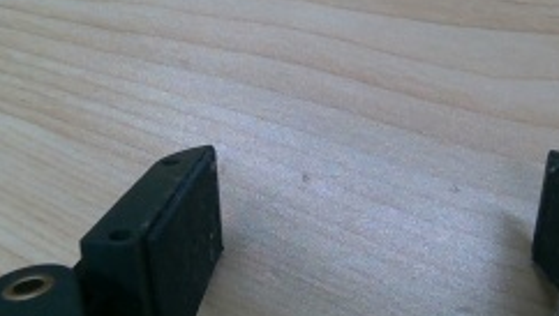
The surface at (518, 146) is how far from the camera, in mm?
111 millimeters

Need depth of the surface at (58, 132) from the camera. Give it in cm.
12.5 centimeters

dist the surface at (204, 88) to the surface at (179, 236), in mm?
63 millimeters

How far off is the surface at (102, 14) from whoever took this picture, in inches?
5.6 inches

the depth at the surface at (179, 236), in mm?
71 millimeters

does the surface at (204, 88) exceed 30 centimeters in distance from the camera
no

